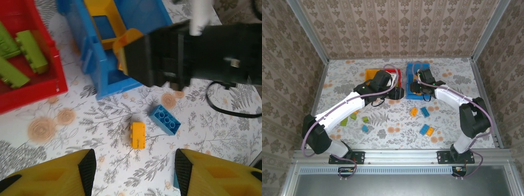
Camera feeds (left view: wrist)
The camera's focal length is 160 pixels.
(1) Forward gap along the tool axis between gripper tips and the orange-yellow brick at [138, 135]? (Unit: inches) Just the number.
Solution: 6.3
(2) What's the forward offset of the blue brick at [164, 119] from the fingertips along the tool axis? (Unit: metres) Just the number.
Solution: 0.208
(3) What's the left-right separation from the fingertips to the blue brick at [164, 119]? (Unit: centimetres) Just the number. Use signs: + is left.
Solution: -6.4
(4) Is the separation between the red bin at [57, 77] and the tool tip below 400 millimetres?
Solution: yes
